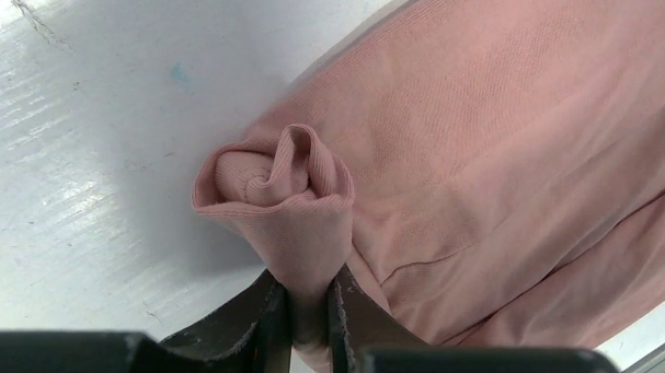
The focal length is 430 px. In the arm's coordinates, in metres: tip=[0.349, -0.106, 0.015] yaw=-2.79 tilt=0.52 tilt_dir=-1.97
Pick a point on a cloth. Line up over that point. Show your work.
Cloth: pixel (482, 156)
Going straight down, the gripper lands at: (306, 251)
Error right in the image ≈ 0.065 m
Error up in the image ≈ 0.031 m
Image right, in the arm's axes = (cos(yaw), sin(yaw)) = (cos(-2.79), sin(-2.79)) = (-0.939, -0.344)
Image up, in the arm's axes = (-sin(yaw), cos(yaw)) = (0.344, -0.939)
Move = error right · image right + error up · image up = 0.065 · (-0.939, -0.344) + 0.031 · (0.344, -0.939) = (-0.050, -0.051) m
Target = tip + move = (0.349, -0.106) + (-0.050, -0.051) = (0.299, -0.157) m
Length of the move = √((-0.050)² + (-0.051)²) = 0.071 m
Lined up before the move (within 0.02 m)? 0.071 ≥ 0.02, so no
